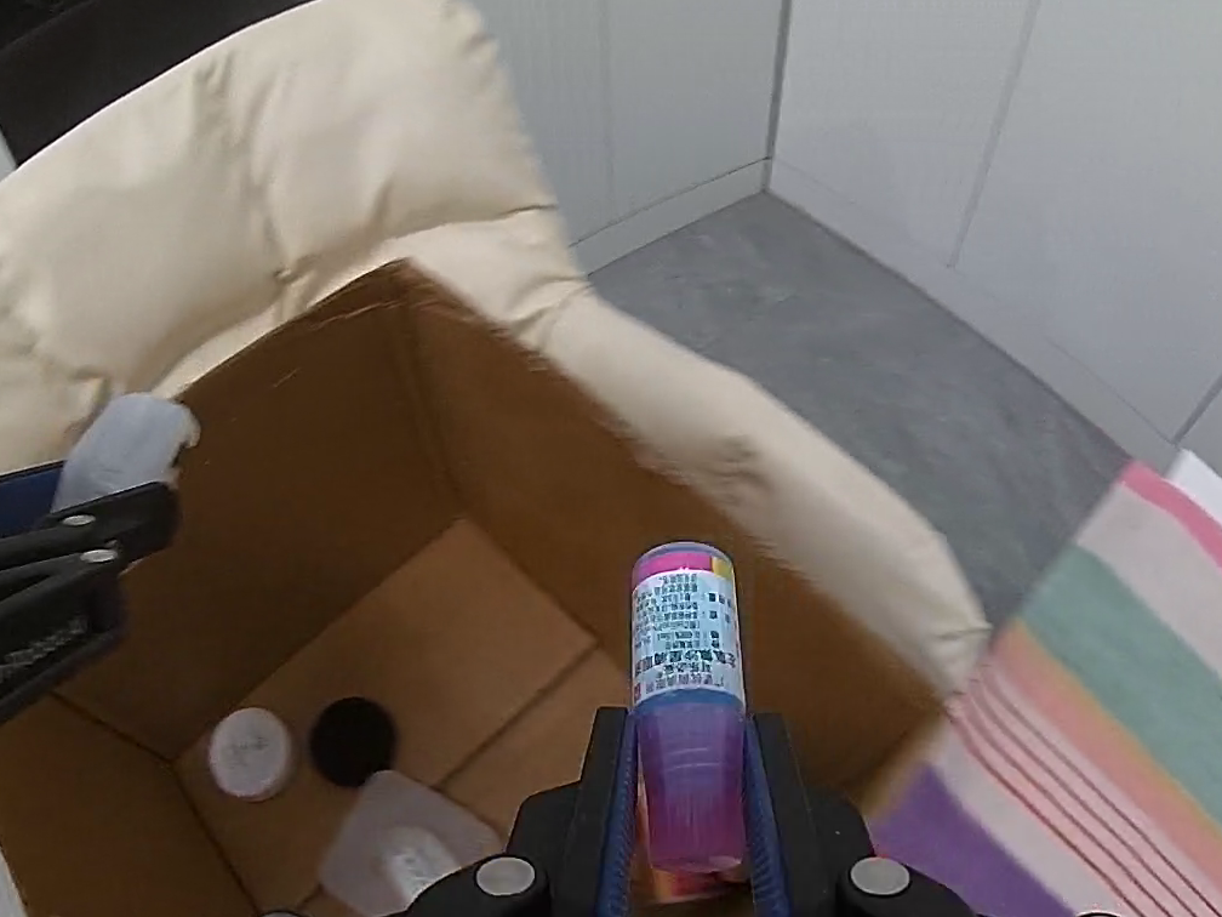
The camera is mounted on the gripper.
Input: i need the depth for the cardboard box
A) 448mm
B) 790mm
Output: A)
Input: Looking at the purple tube, how wide is it in mm?
Output: 17mm
Input: Which lies at a shorter distance from the camera: the purple tube or the striped cloth?
A) the purple tube
B) the striped cloth
Output: A)
